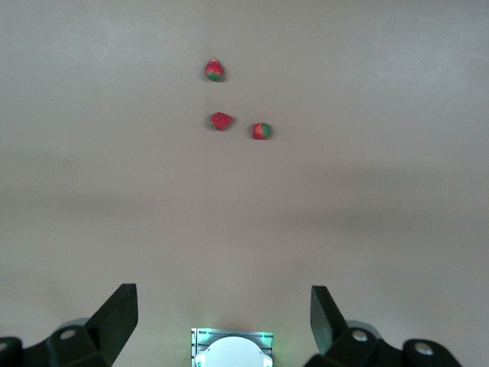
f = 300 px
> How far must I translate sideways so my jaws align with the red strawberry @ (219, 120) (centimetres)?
left by 3.4 cm
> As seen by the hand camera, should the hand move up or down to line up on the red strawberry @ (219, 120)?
up
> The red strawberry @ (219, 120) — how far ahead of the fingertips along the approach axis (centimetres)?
39.0 cm
